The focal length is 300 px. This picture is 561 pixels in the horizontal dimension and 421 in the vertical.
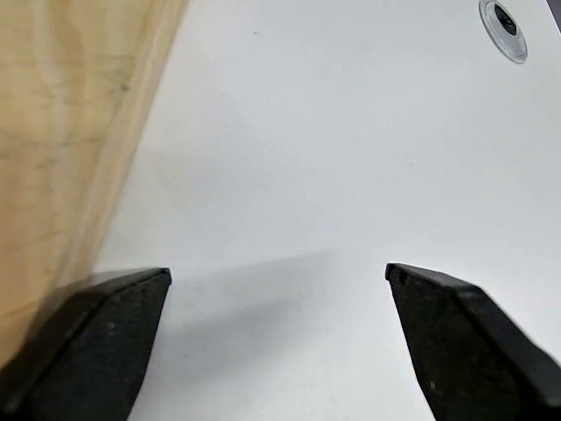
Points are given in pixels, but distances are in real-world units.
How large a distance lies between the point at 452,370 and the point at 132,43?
14.5cm

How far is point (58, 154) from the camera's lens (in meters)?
0.098

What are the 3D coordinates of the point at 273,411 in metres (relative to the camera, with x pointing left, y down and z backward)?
(0.003, 0.073, -0.104)

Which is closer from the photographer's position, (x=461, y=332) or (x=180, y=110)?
(x=461, y=332)

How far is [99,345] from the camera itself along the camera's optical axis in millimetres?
64

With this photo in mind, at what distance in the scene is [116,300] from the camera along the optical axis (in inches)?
2.76

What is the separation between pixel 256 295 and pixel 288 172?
0.055m

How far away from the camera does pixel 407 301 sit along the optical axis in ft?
0.282

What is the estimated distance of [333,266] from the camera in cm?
13.0

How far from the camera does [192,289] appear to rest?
106 mm

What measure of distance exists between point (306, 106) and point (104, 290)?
117mm

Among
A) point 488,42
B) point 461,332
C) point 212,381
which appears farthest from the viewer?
point 488,42

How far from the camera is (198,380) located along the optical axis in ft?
0.321

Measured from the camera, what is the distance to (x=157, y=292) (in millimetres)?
88

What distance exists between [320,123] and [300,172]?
0.030 metres

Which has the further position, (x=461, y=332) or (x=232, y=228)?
(x=232, y=228)

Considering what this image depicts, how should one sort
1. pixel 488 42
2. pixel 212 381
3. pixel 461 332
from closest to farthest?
pixel 461 332 → pixel 212 381 → pixel 488 42

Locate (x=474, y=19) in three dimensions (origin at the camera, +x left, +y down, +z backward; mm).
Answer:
(-155, -152, -251)

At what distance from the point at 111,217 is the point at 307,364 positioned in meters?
0.089

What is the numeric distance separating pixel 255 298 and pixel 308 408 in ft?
0.153

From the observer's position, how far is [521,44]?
27.6 centimetres

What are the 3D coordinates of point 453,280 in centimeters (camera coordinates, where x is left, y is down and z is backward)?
(-4.3, 1.7, -7.3)

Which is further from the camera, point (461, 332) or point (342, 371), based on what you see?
point (342, 371)
